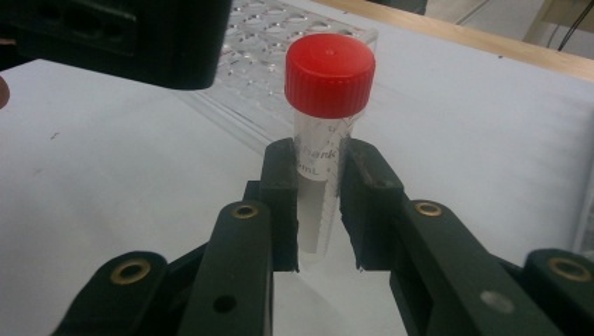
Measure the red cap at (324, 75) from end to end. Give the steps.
Physical span ≈ 1.7 cm
Endpoints: (285, 73), (372, 78)
Span in the image = √((372 - 285)² + (78 - 73)²) = 87 px
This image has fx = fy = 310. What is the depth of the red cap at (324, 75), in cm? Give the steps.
Depth = focal length · physical span / span in the image = 310 · 1.7 / 87 = 6.1 cm
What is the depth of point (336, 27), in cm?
22.8
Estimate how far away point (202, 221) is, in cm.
19.9
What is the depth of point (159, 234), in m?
0.193
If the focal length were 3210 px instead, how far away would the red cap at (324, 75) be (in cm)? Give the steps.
Depth = focal length · physical span / span in the image = 3210 · 1.7 / 87 = 62.7 cm
